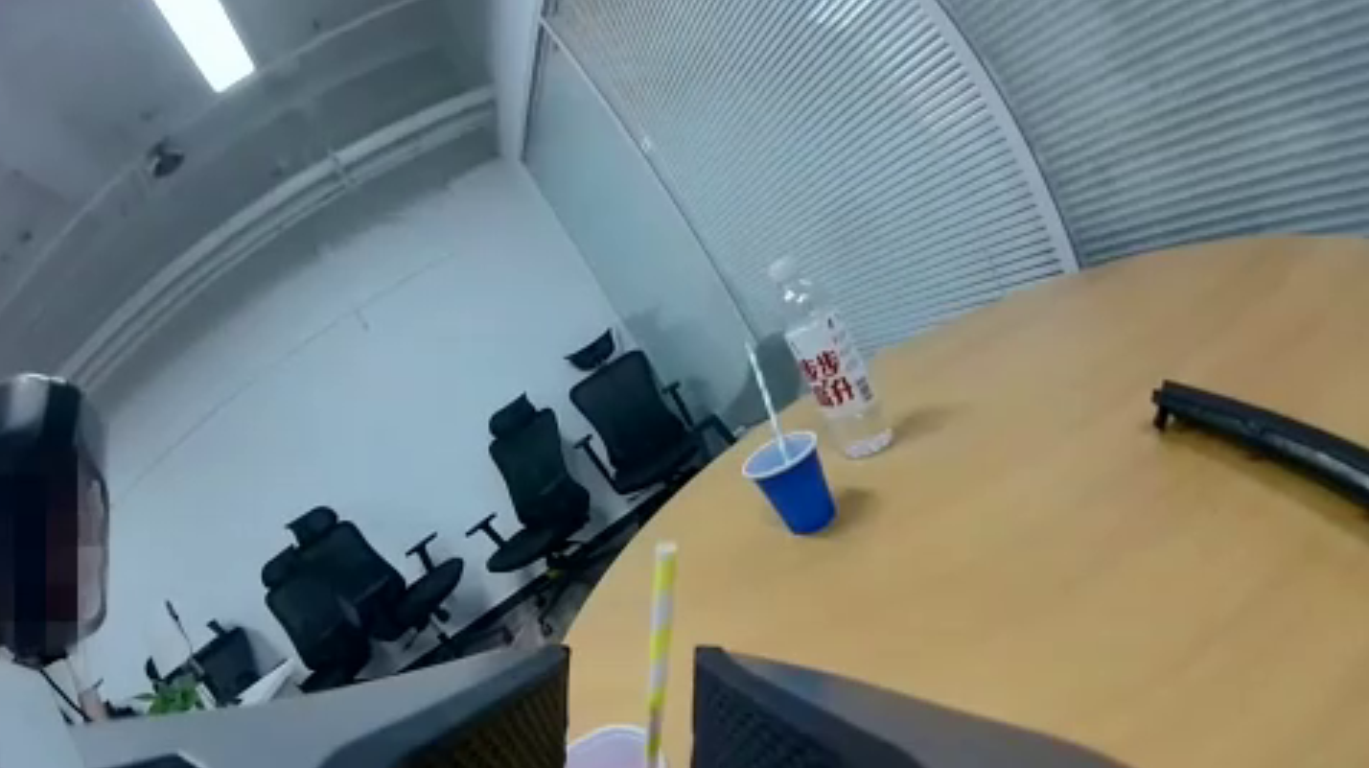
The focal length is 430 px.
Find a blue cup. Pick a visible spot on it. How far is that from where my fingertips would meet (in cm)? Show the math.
Where the fingertips would meet: pixel (611, 645), depth ~ 10.7 cm
Blue cup: pixel (789, 473), depth ~ 36.2 cm
Ahead = object depth - fingertip depth = 36.2 - 10.7 = 25.5 cm
Right of the fingertips ~ 13.7 cm
Down from the fingertips ~ -2.5 cm
Total distance = sqrt(ahead**2 + right**2 + down**2) = sqrt(25.5**2 + 13.7**2 + (-2.5)**2) = 29.1 cm
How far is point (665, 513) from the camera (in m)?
0.651
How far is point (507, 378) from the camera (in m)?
2.608
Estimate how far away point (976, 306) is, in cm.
81.3
